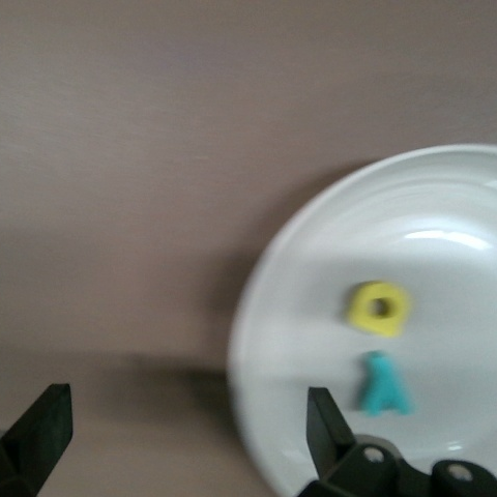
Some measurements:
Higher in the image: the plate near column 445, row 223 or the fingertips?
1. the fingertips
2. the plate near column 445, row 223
2
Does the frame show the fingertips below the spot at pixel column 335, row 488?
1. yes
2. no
2
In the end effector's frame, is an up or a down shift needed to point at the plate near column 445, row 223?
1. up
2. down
1
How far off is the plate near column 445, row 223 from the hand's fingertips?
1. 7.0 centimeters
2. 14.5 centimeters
2
